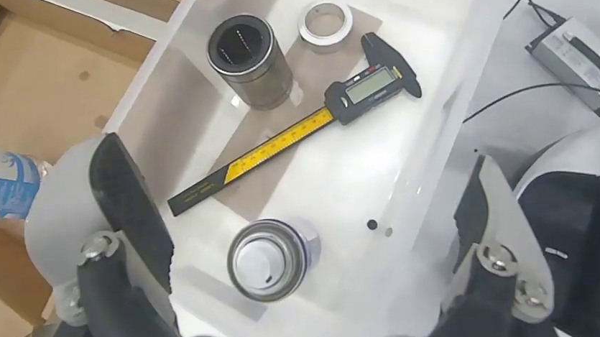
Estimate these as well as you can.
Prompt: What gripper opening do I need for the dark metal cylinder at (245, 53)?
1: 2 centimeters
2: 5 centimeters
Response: 2

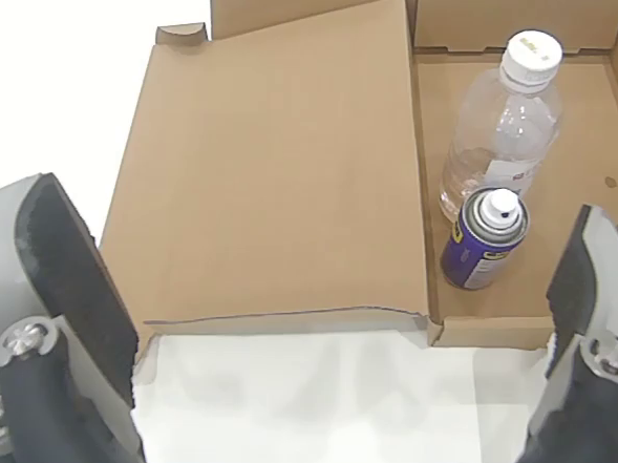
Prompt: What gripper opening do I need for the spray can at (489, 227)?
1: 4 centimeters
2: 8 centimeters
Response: 1

